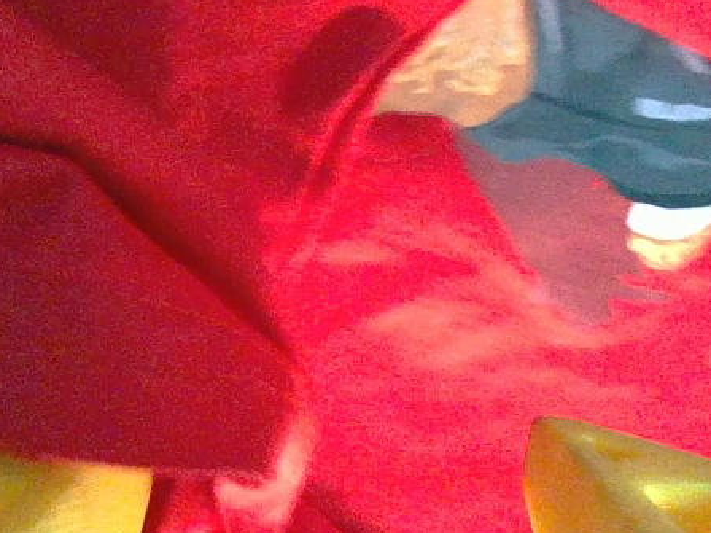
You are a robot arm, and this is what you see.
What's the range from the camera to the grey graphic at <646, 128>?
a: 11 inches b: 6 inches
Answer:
b
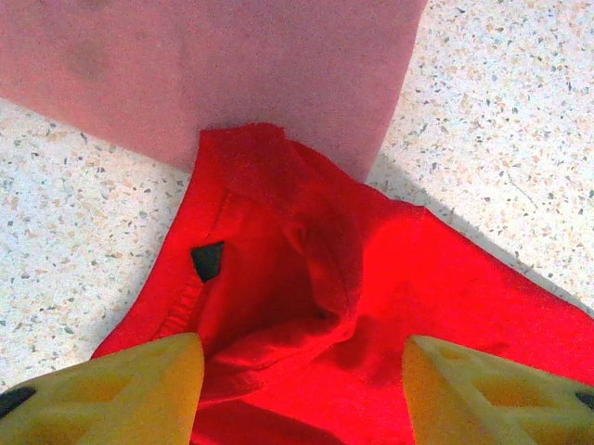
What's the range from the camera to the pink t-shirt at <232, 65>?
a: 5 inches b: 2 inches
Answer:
a
